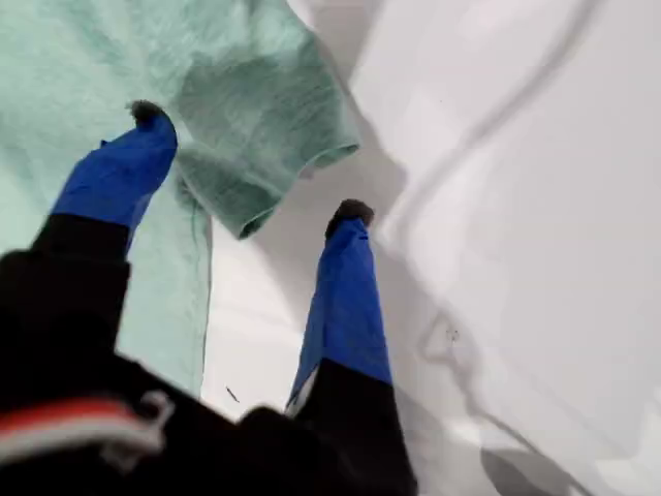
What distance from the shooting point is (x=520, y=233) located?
186mm

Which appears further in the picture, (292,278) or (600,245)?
(292,278)

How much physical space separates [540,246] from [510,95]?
0.056m

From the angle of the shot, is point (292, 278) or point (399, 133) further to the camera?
point (292, 278)

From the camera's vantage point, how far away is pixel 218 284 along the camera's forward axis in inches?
9.74

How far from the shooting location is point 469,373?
0.221 meters

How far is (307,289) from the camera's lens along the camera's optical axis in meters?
0.230

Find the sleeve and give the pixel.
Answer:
[263,128]

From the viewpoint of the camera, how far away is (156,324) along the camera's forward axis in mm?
278

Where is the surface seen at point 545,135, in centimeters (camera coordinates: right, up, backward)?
(7.2, 3.7, -16.9)

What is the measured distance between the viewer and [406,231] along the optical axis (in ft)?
0.658

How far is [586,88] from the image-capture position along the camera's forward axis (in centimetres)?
15.9

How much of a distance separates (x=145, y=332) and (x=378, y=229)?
15.6 centimetres

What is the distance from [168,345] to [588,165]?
0.731 ft

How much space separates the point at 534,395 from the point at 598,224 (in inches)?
3.17

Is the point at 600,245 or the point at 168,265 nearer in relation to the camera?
the point at 600,245

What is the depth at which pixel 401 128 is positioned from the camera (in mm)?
183

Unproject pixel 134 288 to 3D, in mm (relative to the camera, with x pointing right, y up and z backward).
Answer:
(-102, -22, -269)
